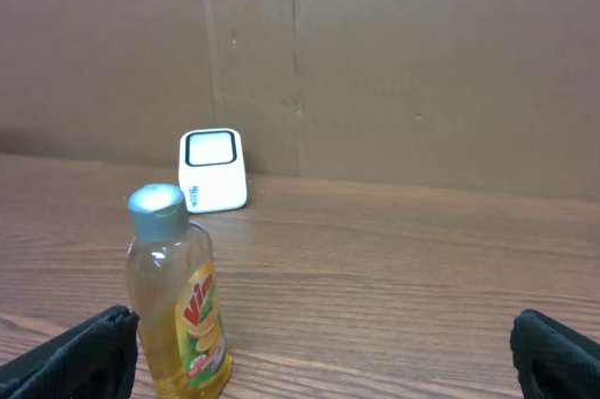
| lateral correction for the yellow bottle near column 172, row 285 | Left |
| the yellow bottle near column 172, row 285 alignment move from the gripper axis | Left by 98mm, down by 75mm |
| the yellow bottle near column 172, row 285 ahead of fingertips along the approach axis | 108mm |
